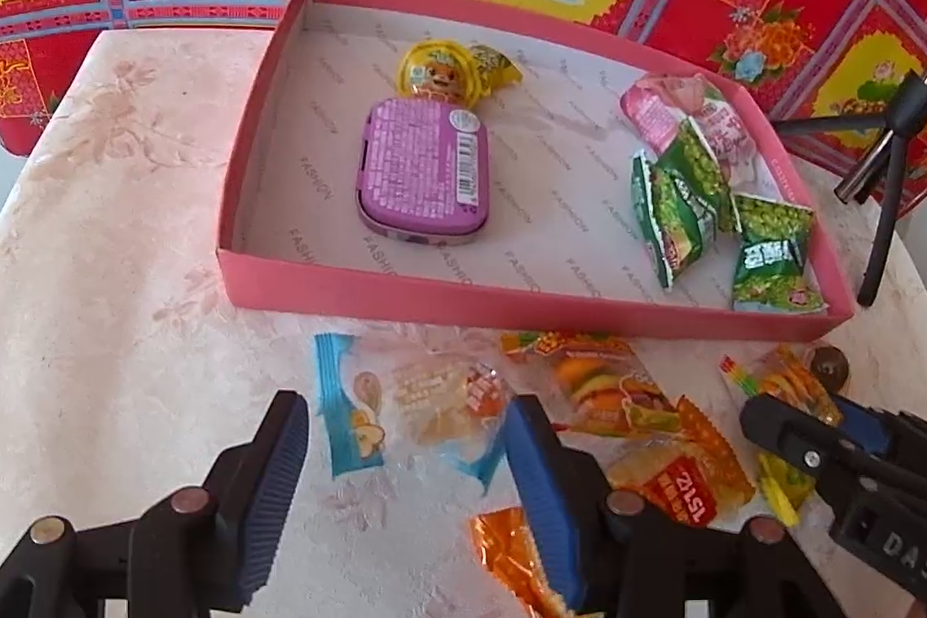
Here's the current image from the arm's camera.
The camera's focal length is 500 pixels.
the purple tin real width:
4.7 centimetres
camera proximity the orange-yellow packet at <611, 395> vs the pink tray:
the orange-yellow packet
distance from camera to the purple tin:
17.3 centimetres
the purple tin at <421, 181>–the pink tray at <294, 244> distance:
5.0 centimetres
